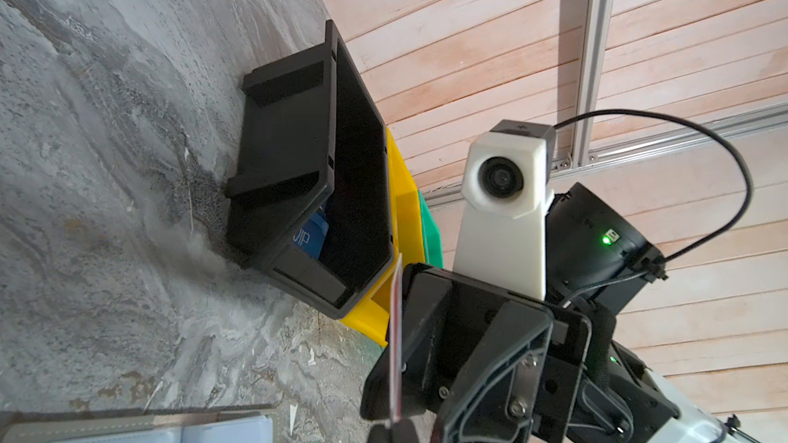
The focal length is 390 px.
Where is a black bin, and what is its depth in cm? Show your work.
Location: (314, 130)
Endpoints: (297, 53), (314, 306)
Apparent span = √((314 - 297)² + (306 - 53)²) = 254 px
Real span ≈ 17.5 cm
Distance = focal length × real span / apparent span = 390 × 17.5 / 254 = 26.9 cm
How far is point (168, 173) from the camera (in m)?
0.22
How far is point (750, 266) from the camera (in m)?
0.74
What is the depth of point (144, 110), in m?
0.21
